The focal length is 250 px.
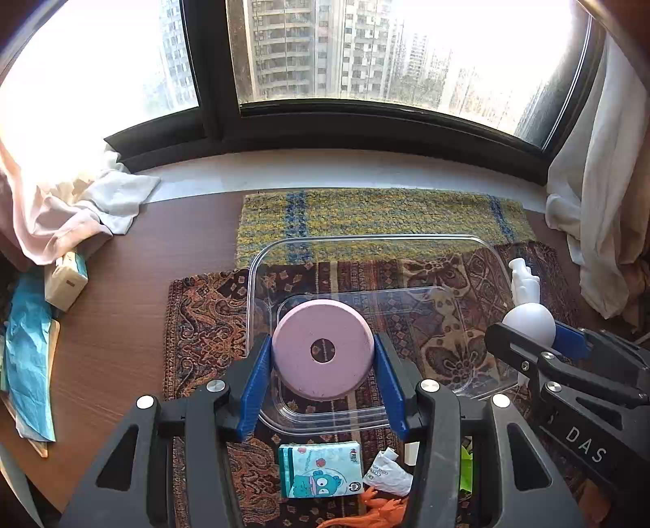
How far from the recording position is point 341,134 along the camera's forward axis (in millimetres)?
414

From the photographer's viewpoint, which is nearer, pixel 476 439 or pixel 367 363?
pixel 476 439

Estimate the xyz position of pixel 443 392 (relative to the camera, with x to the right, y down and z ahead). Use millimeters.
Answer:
(40, 39, 67)

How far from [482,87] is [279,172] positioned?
0.44m

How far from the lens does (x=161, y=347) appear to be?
240 mm

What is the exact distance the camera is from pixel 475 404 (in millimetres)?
63

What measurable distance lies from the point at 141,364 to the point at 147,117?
0.47m

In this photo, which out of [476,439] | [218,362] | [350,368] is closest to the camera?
[476,439]

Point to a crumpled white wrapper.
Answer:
(386, 473)

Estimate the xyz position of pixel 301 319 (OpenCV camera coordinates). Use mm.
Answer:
(-9, 20, 106)

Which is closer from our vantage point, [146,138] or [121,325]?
[121,325]

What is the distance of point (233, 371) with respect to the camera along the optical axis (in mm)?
81

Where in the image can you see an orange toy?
(378, 508)

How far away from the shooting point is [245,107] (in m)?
0.36

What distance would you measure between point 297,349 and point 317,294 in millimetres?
174

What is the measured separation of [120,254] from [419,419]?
16.53 inches

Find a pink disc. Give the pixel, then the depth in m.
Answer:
(323,352), 0.105 m

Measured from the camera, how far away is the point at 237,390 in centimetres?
7.1

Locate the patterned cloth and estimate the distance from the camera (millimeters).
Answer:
(195, 325), 257 millimeters

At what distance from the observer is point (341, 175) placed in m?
0.41

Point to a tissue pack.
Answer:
(321,469)

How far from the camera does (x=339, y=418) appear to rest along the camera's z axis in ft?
0.71

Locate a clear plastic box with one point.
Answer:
(366, 244)
